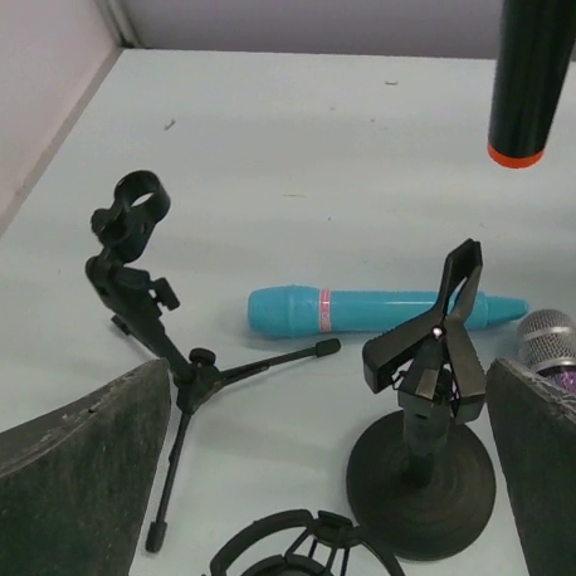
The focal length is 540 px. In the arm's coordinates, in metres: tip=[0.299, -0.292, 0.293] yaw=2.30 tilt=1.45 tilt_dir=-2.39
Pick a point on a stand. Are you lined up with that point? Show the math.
Stand: pixel (131, 294)
Where the gripper would land if lowered straight down: (386, 540)
Error right in the image ≈ -0.134 m
Error up in the image ≈ 0.112 m
Image right, in the arm's axes = (cos(yaw), sin(yaw)) = (cos(2.30), sin(2.30)) = (-0.666, 0.746)
Image up, in the arm's axes = (-sin(yaw), cos(yaw)) = (-0.746, -0.666)
Move = error right × image right + error up × image up = -0.134 × (-0.666, 0.746) + 0.112 × (-0.746, -0.666) = (0.006, -0.175) m
Goal = tip + move = (0.299, -0.292) + (0.006, -0.175) = (0.305, -0.467) m
Distance to move = √(0.006² + (-0.175)²) = 0.175 m
Lined up (within 0.02 m)? 0.175 ≥ 0.02, so no
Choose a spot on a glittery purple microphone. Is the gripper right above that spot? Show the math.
Glittery purple microphone: pixel (550, 336)
Where the gripper would land if lowered straight down: (386, 540)
Error right in the image ≈ 0.133 m
Error up in the image ≈ 0.136 m
Image right, in the arm's axes = (cos(yaw), sin(yaw)) = (cos(2.30), sin(2.30)) = (-0.666, 0.746)
Image up, in the arm's axes = (-sin(yaw), cos(yaw)) = (-0.746, -0.666)
Move = error right × image right + error up × image up = 0.133 × (-0.666, 0.746) + 0.136 × (-0.746, -0.666) = (-0.190, 0.009) m
Goal = tip + move = (0.299, -0.292) + (-0.190, 0.009) = (0.109, -0.283) m
Distance to move = √((-0.190)² + 0.009²) = 0.190 m
Lined up (within 0.02 m)? 0.190 ≥ 0.02, so no
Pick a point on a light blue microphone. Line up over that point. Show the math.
Light blue microphone: pixel (294, 311)
Where the gripper would land if lowered straight down: (386, 540)
Error right in the image ≈ -0.066 m
Error up in the image ≈ 0.174 m
Image right, in the arm's axes = (cos(yaw), sin(yaw)) = (cos(2.30), sin(2.30)) = (-0.666, 0.746)
Image up, in the arm's axes = (-sin(yaw), cos(yaw)) = (-0.746, -0.666)
Move = error right × image right + error up × image up = -0.066 × (-0.666, 0.746) + 0.174 × (-0.746, -0.666) = (-0.086, -0.165) m
Goal = tip + move = (0.299, -0.292) + (-0.086, -0.165) = (0.213, -0.457) m
Distance to move = √((-0.086)² + (-0.165)²) = 0.186 m
Lined up already (within 0.02 m)? 0.186 ≥ 0.02, so no
